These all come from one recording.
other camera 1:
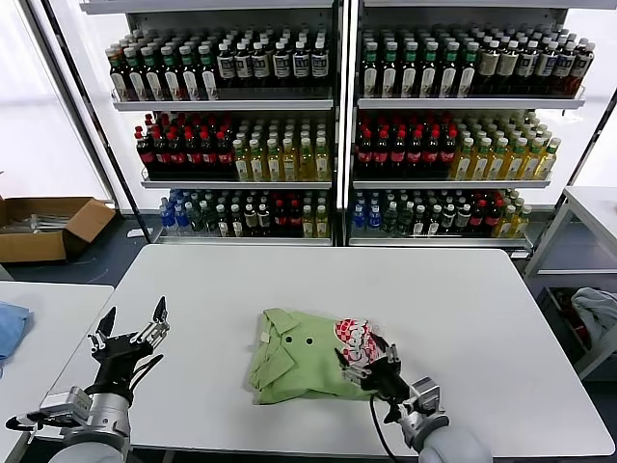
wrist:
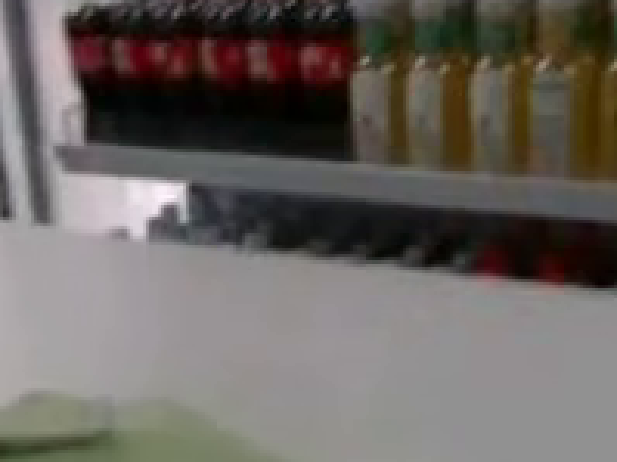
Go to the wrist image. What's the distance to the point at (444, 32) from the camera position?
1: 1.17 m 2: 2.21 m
1
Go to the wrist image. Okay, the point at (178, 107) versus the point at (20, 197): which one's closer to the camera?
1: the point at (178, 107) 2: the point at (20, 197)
1
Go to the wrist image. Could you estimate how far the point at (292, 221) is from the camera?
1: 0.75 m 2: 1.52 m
2
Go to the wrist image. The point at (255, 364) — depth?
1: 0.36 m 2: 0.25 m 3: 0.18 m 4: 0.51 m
4
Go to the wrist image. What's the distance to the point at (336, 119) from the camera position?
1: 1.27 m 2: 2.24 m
1
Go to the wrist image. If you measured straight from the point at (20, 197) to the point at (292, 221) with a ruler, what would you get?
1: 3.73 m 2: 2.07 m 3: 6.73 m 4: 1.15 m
4
